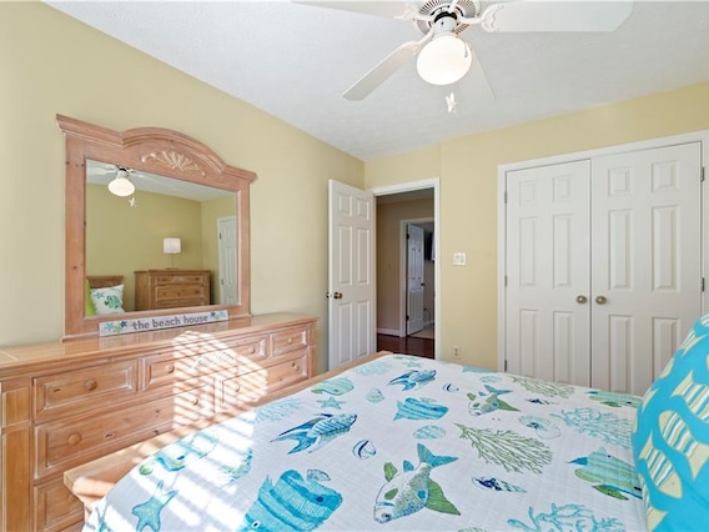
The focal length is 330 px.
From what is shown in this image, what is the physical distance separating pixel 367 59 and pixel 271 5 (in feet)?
2.12

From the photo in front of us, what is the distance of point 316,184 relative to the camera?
3.34 m

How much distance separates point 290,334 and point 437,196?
211 centimetres

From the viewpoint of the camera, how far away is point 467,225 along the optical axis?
3329 millimetres

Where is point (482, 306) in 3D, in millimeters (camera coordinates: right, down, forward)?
(1234, 394, 3257)

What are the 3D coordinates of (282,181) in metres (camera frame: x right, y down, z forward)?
(-0.65, -0.76, 2.95)

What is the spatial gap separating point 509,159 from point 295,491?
320 cm

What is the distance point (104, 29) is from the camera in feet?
5.84

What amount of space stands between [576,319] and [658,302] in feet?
1.74

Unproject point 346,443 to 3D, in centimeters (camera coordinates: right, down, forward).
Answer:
(-2, 51, 94)

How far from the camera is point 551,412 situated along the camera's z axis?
117cm

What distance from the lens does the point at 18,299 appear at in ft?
4.93

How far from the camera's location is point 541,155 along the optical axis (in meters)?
2.97

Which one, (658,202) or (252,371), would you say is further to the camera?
(658,202)

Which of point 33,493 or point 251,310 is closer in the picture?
point 33,493

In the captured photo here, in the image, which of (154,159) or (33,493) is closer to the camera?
(33,493)

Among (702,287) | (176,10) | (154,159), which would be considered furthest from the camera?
(702,287)

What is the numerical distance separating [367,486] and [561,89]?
2855 mm

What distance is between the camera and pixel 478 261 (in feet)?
10.7

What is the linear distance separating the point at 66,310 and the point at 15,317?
19cm

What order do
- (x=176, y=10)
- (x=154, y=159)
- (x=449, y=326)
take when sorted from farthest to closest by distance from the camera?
(x=449, y=326) > (x=154, y=159) > (x=176, y=10)

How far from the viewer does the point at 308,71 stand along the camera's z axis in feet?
7.15

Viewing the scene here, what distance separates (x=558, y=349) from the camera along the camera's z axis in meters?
2.91
